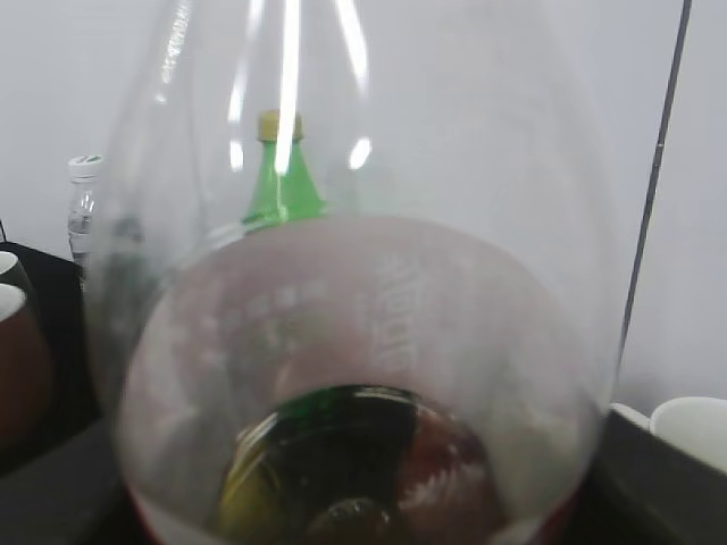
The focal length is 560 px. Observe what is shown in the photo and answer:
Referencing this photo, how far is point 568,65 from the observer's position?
421 millimetres

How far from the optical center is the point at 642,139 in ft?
1.405

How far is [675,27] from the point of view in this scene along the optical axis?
39.3 cm

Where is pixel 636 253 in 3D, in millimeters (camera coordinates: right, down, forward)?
(224, 2, 465)

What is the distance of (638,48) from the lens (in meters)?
0.405

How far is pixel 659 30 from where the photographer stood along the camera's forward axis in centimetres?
39.6

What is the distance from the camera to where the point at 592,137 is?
43.5 centimetres

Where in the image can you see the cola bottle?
(365,376)

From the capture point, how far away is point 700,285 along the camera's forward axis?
1.514 ft

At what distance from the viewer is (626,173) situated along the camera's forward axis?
441 mm
